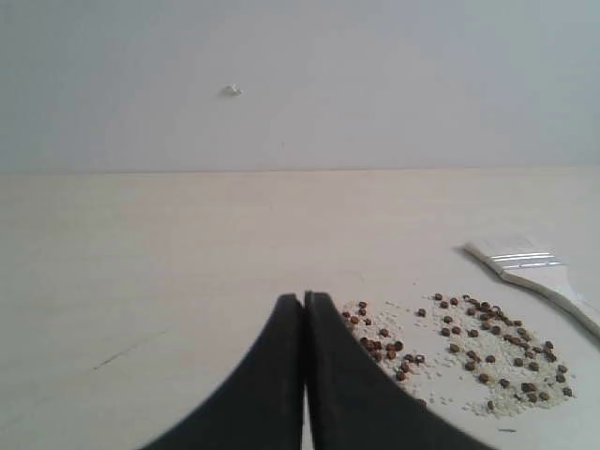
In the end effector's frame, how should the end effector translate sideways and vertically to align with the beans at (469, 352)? right 15.3 centimeters, down 20.1 centimeters
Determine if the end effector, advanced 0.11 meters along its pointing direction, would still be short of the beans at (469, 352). yep
